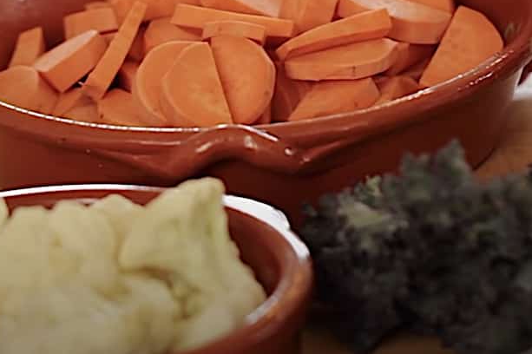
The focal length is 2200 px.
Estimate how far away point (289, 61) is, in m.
0.942
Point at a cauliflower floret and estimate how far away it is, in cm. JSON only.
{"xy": [194, 252], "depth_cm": 74.0}
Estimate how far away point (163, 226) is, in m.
0.739
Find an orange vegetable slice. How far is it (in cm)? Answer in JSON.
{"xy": [224, 16], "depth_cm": 95.6}
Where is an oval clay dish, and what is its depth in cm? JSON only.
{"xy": [222, 149], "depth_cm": 84.6}
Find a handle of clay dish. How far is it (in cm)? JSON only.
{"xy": [220, 151], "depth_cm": 84.6}
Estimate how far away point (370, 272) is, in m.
0.768
